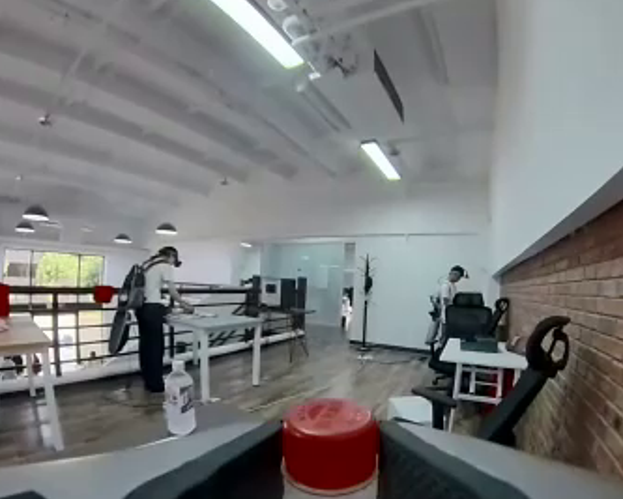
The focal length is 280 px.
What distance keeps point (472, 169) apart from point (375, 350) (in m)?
3.50

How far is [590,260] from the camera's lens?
0.76 metres

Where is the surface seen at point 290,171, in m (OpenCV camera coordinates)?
(-0.454, -1.720, 6.135)

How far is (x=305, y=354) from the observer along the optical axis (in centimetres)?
440.2

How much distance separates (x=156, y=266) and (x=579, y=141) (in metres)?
3.01

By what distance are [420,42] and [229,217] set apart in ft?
18.46

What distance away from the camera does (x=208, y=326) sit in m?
2.41

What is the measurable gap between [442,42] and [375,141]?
1449mm

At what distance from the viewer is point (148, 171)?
5489 mm

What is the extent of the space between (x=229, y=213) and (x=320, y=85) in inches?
199.37

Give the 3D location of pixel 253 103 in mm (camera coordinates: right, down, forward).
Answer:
(-789, -1973, 3638)

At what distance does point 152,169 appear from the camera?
5.52m

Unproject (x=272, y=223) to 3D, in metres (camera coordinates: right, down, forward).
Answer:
(-0.892, -0.601, 6.424)

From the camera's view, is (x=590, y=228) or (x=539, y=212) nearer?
(x=590, y=228)

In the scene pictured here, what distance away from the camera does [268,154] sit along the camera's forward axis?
5515 mm

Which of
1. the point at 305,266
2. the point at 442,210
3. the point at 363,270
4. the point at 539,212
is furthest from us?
the point at 305,266

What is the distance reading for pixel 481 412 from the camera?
2091 mm

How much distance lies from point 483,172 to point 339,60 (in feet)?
10.79

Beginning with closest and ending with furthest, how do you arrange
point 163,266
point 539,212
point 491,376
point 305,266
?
1. point 539,212
2. point 491,376
3. point 163,266
4. point 305,266

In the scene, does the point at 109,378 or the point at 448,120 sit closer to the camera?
the point at 109,378

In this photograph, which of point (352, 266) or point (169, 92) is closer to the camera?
point (169, 92)

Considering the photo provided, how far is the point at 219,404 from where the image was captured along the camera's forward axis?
32.95 inches

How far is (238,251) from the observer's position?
5.87 metres
